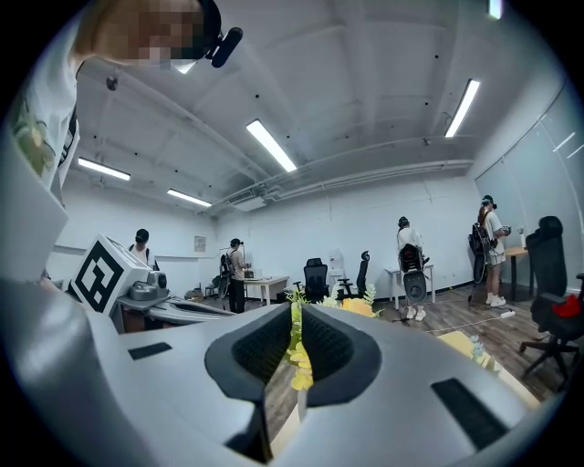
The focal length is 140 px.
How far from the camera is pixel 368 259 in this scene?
8.010 ft

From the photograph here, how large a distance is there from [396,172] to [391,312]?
3.090 m

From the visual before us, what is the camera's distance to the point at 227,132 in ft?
7.946

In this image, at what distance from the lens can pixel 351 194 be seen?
355.2 centimetres

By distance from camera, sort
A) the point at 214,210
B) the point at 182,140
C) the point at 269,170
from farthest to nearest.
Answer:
the point at 214,210, the point at 269,170, the point at 182,140

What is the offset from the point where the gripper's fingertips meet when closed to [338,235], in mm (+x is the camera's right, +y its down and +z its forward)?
(1161, -82, 3413)

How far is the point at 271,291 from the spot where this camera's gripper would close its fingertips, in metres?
4.168

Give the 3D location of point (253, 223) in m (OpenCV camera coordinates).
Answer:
(-1.462, -0.489, 4.762)

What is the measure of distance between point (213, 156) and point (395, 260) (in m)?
5.076

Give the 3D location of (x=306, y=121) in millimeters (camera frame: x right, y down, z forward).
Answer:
(248, -2500, 2497)

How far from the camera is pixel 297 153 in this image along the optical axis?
3.415 m

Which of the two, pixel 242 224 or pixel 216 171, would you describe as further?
pixel 242 224

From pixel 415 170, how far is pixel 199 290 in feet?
24.858

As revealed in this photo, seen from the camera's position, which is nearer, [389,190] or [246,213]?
[389,190]

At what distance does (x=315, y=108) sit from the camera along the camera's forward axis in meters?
2.209

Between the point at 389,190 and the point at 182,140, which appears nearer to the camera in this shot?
the point at 182,140

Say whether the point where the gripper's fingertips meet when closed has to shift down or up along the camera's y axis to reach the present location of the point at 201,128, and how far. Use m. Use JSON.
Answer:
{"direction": "up", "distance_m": 2.151}

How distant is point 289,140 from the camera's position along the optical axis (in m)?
2.945

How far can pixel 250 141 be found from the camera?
2.802 metres

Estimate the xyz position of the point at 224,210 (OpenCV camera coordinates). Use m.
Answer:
(-2.939, -1.125, 5.434)

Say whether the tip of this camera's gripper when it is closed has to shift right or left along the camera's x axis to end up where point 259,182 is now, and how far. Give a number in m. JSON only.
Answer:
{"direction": "left", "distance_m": 0.893}

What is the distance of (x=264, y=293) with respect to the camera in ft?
13.680

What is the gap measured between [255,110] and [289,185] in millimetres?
2305

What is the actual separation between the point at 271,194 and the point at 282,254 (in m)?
1.787

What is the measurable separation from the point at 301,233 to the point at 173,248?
173.79 inches

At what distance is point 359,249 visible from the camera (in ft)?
10.697

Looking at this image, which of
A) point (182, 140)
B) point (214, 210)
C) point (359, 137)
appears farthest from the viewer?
point (214, 210)
